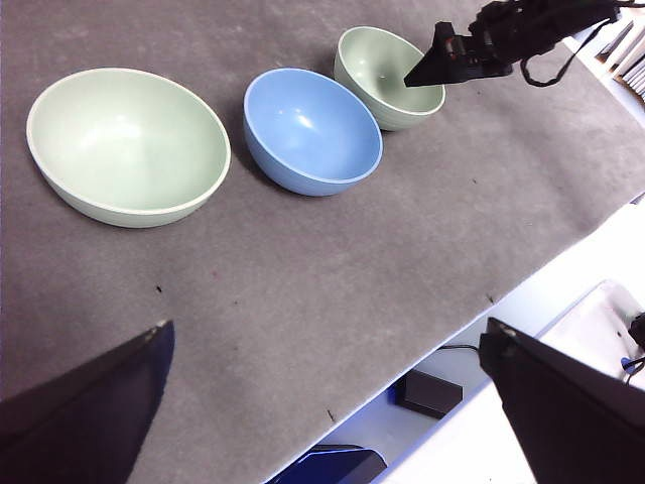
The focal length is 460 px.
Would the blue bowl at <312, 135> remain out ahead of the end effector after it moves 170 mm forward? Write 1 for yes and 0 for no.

1

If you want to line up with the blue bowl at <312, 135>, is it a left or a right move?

Easy: left.

